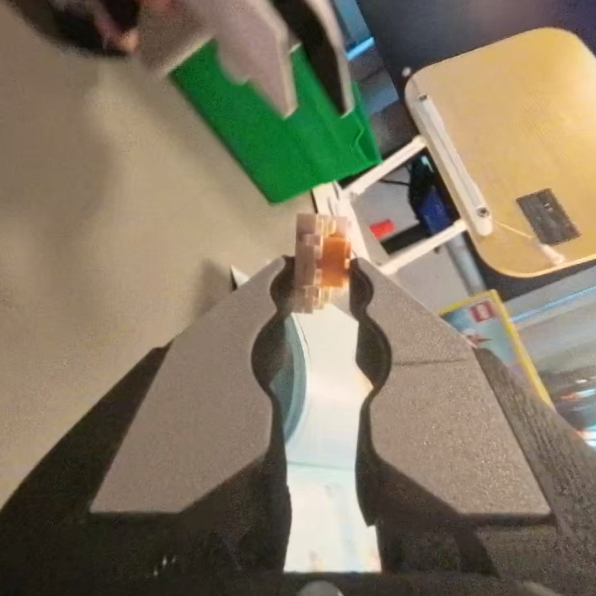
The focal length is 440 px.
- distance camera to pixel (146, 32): 17.8 cm
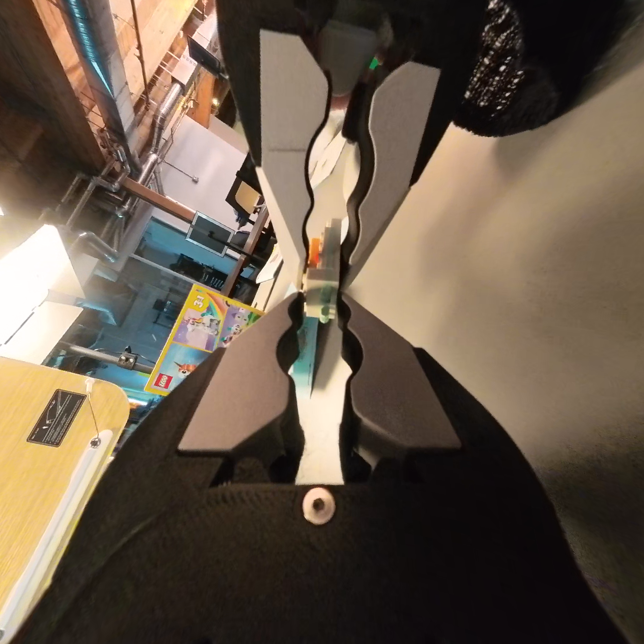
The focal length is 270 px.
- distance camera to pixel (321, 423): 22.8 cm
